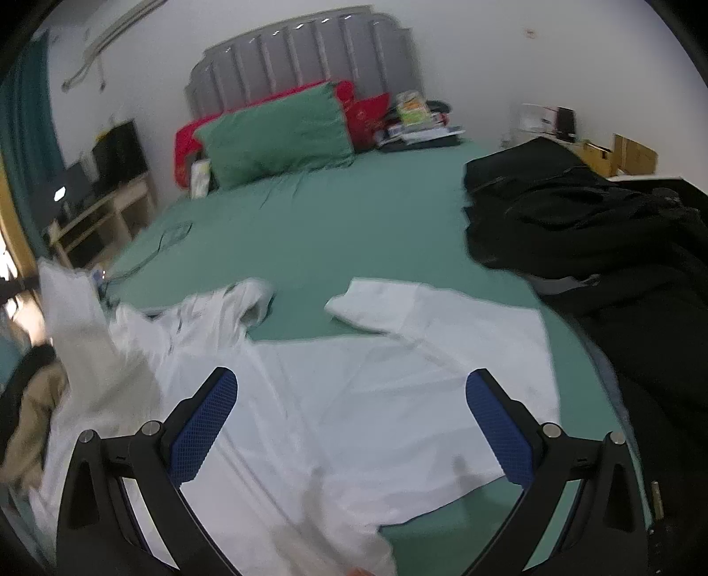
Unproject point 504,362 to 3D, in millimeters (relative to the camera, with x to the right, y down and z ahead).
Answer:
(144, 64, 221)

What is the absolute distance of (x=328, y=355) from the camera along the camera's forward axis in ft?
0.882

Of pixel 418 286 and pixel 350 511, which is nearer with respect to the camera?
pixel 350 511

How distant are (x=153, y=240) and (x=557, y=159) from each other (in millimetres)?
1147

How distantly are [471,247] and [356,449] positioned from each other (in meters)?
0.319

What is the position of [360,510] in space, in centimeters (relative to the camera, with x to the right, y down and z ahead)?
(0.6, 14.6, 14.1)

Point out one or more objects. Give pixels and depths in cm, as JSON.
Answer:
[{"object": "white shirt", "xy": [354, 398], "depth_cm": 22.9}]

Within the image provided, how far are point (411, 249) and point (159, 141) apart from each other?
6.420 feet

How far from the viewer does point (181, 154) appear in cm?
105.3

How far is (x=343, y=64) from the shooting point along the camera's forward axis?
115.8 cm

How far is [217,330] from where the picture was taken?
298 mm

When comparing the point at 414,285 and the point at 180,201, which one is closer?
the point at 414,285

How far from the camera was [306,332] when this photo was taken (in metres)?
0.313

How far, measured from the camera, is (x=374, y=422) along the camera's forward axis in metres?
0.209

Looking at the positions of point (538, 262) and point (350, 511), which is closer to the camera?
point (350, 511)

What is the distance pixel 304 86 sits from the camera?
1.026 m

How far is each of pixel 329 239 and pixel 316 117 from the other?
2.171 feet

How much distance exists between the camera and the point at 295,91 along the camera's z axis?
39.14 inches
